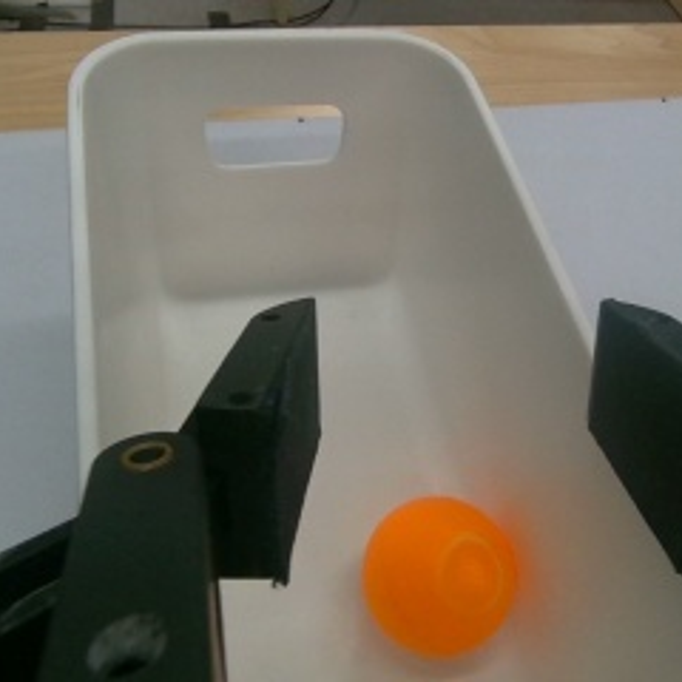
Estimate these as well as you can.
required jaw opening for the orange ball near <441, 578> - 4.4 centimetres
